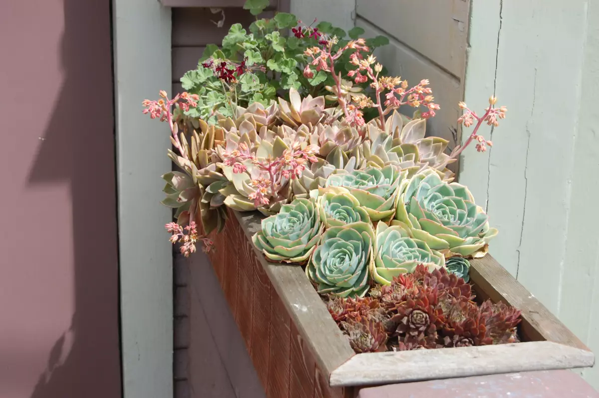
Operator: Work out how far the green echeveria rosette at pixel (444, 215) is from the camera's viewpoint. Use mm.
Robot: 1256 mm
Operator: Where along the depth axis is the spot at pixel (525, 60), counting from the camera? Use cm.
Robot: 135.6 cm
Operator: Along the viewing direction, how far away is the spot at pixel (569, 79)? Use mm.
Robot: 1379 mm
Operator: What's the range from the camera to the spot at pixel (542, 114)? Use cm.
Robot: 138.6 cm
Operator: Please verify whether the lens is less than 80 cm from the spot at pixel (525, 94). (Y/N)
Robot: N
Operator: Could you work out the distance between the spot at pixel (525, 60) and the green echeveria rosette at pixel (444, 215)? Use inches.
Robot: 10.4 in
